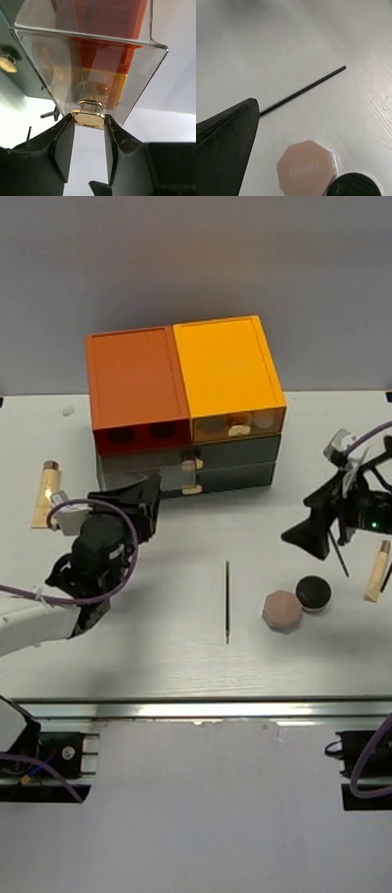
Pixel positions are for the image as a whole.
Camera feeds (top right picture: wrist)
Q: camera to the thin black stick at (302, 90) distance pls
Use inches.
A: approx. 14.5 inches
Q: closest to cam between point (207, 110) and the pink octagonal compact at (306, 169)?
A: the pink octagonal compact at (306, 169)
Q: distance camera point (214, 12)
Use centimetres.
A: approx. 45.0 centimetres
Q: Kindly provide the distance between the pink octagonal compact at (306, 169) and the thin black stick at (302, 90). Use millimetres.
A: approx. 106 millimetres
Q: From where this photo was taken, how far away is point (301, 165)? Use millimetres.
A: approx. 316 millimetres
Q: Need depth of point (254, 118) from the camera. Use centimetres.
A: approx. 15.0 centimetres
